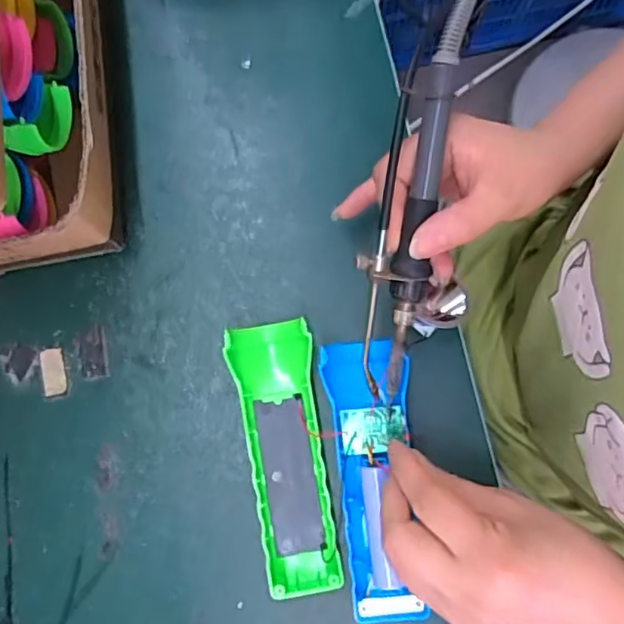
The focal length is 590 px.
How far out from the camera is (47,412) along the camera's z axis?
0.377 metres

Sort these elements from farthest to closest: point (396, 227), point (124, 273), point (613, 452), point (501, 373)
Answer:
1. point (501, 373)
2. point (124, 273)
3. point (396, 227)
4. point (613, 452)

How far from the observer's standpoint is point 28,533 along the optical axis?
0.369 metres

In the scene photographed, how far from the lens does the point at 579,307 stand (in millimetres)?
268

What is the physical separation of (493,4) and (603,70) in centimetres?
87.3

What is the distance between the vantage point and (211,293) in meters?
0.385

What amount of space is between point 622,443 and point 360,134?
246 mm

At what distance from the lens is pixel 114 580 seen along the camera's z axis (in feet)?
1.182

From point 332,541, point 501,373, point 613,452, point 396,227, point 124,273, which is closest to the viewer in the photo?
point 613,452

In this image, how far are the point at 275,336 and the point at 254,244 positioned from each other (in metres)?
0.065

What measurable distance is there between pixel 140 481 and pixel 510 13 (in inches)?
42.79

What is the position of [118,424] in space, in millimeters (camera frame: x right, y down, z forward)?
(-123, 71, 374)

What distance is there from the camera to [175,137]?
40.1 cm

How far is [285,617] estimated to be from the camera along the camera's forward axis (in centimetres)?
35.7

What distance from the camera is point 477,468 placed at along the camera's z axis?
359mm

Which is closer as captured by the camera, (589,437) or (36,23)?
(589,437)

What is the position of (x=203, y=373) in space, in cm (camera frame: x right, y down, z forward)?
(-7.0, 3.9, 37.8)

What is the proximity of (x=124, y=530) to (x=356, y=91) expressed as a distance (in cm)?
32.0

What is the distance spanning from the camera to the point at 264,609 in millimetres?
359

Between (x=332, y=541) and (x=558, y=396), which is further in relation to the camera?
(x=332, y=541)

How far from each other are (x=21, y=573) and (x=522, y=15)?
1.163 meters

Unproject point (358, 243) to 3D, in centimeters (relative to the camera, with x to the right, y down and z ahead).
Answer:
(3.0, -4.5, 38.7)
